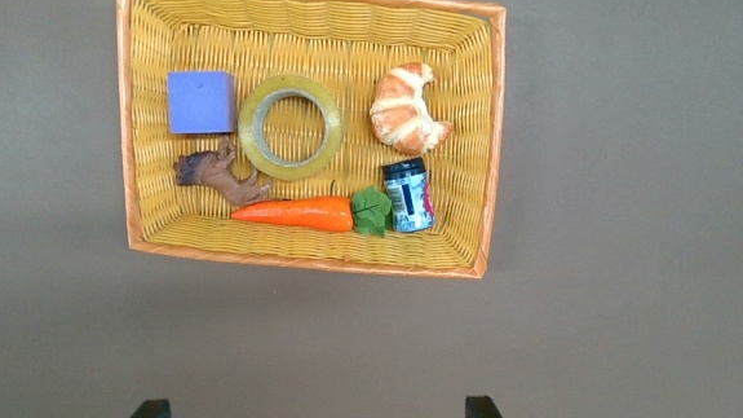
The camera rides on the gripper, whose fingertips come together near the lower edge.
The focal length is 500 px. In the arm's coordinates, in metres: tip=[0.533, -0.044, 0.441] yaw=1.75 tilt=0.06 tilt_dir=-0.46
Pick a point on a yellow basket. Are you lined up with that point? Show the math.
Yellow basket: at (494, 143)
Spot straight below the gripper: (352, 217)
Gap right in the picture ≈ 0.149 m
Gap up in the picture ≈ 0.082 m
Picture right, in the arm's axes = (cos(yaw), sin(yaw)) = (cos(1.75), sin(1.75)) = (-0.178, 0.984)
Picture up, in the arm's axes = (-sin(yaw), cos(yaw)) = (-0.984, -0.178)
Move = gap right × picture right + gap up × picture up = 0.149 × (-0.178, 0.984) + 0.082 × (-0.984, -0.178) = (-0.107, 0.132) m
New position = tip + move = (0.533, -0.044) + (-0.107, 0.132) = (0.426, 0.088) m
Distance to move = √((-0.107)² + 0.132²) = 0.170 m
Lined up (within 0.02 m)? 0.170 ≥ 0.02, so no
